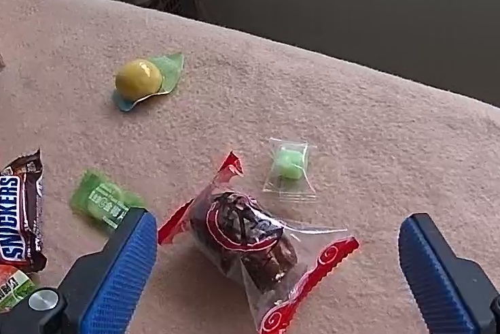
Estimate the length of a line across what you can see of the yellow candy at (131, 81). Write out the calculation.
Actual span ≈ 3.0 cm
Edges: (115, 88), (160, 70)
Apparent span = sqrt((160 - 115)^2 + (88 - 70)^2) = 48 px
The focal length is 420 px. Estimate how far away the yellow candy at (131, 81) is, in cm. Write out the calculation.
Distance = focal length * actual span / apparent span = 420 * 3.0 / 48 = 26.2 cm
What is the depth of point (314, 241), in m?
0.162
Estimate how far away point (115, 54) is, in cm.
28.5
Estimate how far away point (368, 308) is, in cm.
16.4
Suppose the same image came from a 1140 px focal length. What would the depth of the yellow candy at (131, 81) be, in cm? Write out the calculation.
Distance = focal length * actual span / apparent span = 1140 * 3.0 / 48 = 71.2 cm
